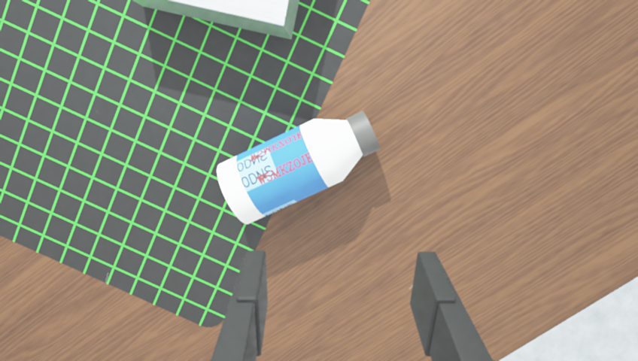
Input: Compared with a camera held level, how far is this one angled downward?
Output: approximately 81 deg
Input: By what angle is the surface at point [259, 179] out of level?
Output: approximately 8 deg
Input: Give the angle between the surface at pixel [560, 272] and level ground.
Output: approximately 0 deg
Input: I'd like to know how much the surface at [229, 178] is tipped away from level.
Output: approximately 31 deg
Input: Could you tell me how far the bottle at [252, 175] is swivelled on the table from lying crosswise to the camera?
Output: approximately 25 deg
